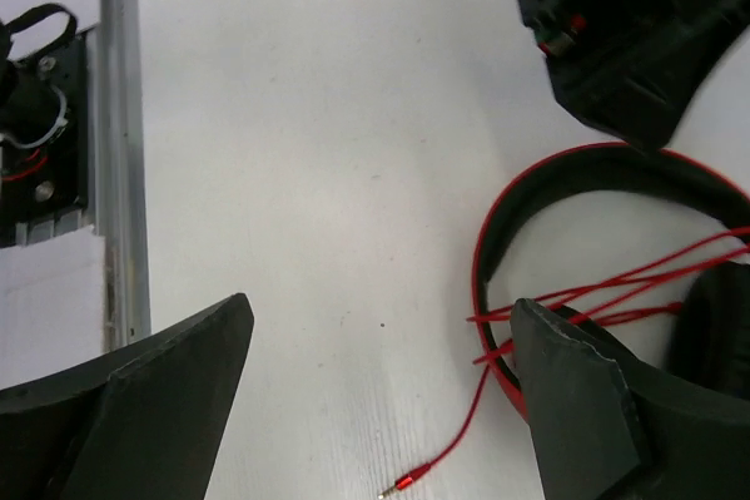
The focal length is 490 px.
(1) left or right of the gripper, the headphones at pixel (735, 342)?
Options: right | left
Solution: right
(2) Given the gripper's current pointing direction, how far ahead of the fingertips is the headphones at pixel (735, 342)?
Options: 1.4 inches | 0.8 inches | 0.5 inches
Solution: 1.4 inches
